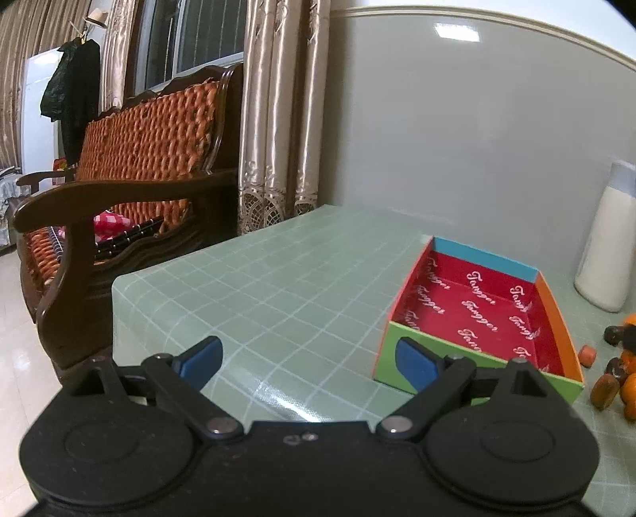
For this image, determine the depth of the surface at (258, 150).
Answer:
about 649 millimetres
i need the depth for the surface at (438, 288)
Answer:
about 360 millimetres
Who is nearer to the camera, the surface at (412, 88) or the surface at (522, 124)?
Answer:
the surface at (522, 124)
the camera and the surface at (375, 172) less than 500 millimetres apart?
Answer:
no
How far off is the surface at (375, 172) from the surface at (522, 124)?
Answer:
about 366 millimetres
